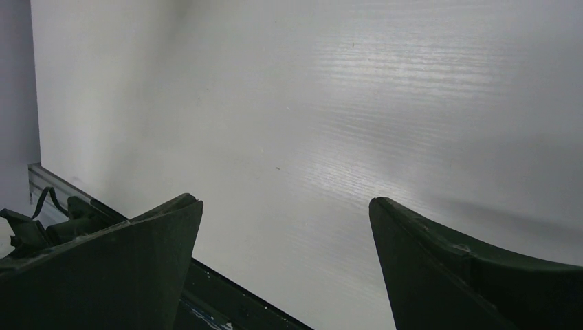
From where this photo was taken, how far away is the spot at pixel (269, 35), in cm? Its depth is about 26.6cm.
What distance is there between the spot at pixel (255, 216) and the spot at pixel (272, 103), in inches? Approximately 4.5in.
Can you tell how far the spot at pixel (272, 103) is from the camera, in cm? Depth: 27.4cm.
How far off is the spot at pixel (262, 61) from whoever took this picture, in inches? It's 10.8in away.
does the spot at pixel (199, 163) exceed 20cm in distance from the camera Yes
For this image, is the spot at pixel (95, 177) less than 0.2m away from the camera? No
